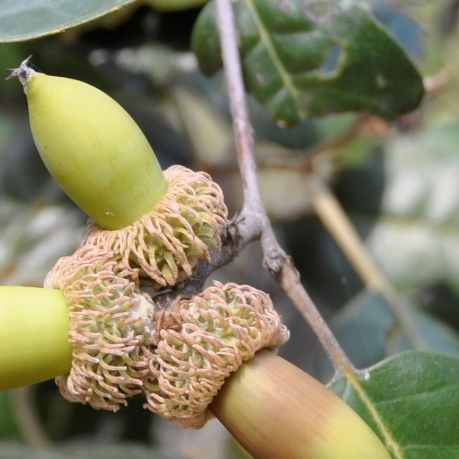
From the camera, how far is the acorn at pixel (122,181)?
Around 11.6 centimetres.
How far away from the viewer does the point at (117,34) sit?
Around 18.0 centimetres.
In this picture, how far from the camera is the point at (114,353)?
Around 11.5 centimetres.
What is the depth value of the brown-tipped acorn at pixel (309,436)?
Around 11.0 centimetres.
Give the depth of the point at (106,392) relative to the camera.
Around 11.7 centimetres.
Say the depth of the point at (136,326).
Around 11.7 centimetres.
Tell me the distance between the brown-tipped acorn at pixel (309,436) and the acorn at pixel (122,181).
Around 3.4 centimetres.
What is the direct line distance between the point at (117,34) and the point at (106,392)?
Around 8.5 centimetres.
